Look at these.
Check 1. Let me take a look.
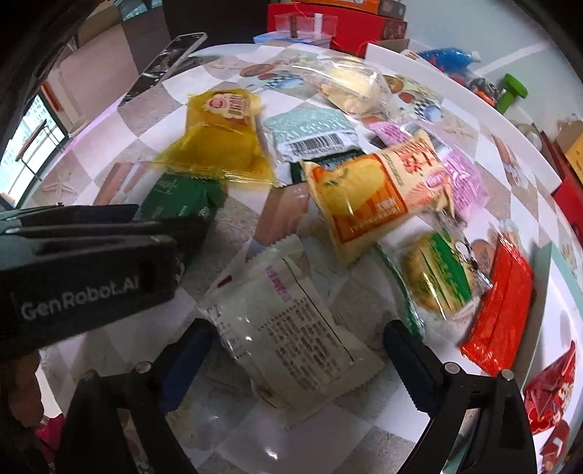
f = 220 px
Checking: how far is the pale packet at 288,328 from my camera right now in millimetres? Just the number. 98
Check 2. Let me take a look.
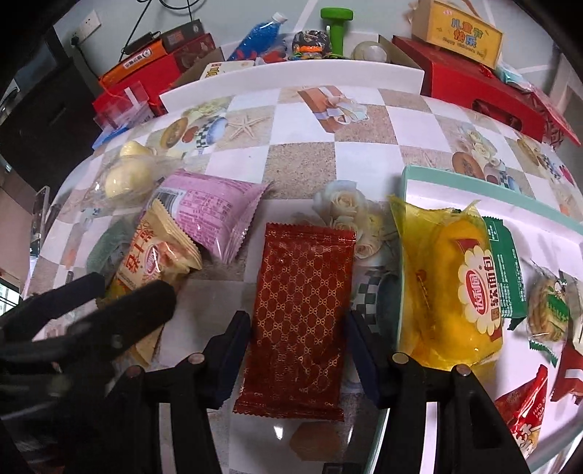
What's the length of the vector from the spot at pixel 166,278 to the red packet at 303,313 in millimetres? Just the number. 84
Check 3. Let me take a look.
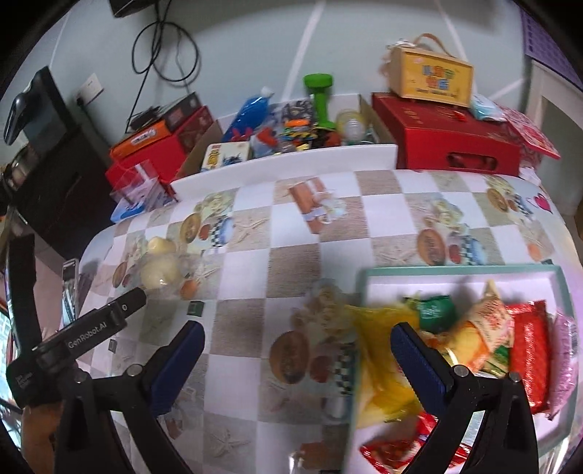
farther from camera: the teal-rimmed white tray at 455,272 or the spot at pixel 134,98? spot at pixel 134,98
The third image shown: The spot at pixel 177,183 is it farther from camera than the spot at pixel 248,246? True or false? True.
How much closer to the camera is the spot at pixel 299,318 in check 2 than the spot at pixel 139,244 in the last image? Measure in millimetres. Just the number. 215
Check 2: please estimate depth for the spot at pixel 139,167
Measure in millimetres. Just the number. 168
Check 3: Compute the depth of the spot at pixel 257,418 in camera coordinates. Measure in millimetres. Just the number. 171
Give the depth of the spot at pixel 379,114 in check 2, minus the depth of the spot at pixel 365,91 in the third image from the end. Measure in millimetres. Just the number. 41
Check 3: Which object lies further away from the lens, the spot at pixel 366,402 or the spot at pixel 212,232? spot at pixel 212,232
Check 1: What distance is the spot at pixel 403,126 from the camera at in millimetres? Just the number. 135
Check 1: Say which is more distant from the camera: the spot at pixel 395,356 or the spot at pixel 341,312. spot at pixel 341,312
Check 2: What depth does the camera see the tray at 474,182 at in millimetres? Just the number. 122
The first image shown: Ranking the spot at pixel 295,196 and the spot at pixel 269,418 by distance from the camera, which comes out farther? spot at pixel 295,196
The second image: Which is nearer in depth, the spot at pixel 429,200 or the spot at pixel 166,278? spot at pixel 166,278
